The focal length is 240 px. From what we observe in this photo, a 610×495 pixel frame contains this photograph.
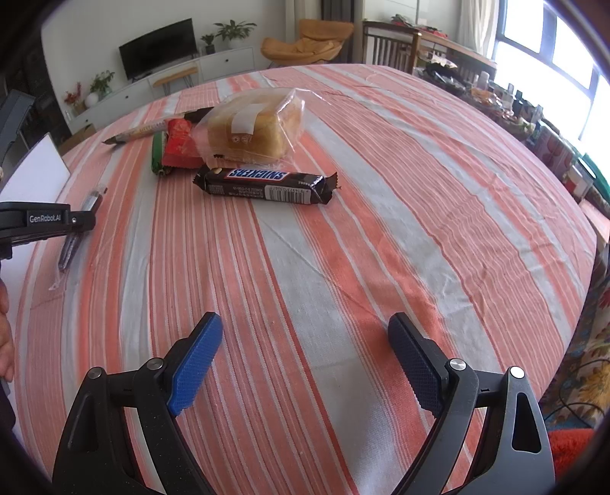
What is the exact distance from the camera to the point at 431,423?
0.266 feet

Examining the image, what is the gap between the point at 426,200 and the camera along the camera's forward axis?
0.166 m

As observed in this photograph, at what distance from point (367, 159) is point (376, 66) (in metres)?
0.556

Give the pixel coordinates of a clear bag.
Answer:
(254, 130)

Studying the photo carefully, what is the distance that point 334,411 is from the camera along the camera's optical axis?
0.091 metres

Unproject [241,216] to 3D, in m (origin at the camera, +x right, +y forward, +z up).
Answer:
(-0.042, 0.160, 0.025)

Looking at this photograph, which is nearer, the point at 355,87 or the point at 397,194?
the point at 397,194

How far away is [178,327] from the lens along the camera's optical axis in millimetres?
115

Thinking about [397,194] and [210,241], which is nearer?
[210,241]

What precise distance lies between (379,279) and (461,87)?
2.779 feet

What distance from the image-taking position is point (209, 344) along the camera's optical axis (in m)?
0.096

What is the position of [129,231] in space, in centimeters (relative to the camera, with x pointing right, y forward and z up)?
(-14.5, 15.9, 1.7)

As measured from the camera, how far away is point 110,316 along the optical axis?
0.116 metres

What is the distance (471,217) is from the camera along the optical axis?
0.156 meters

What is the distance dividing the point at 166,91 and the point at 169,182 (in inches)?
102.19

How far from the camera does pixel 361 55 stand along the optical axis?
1.653 meters

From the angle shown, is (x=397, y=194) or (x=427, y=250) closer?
(x=427, y=250)

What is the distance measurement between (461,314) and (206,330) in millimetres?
139
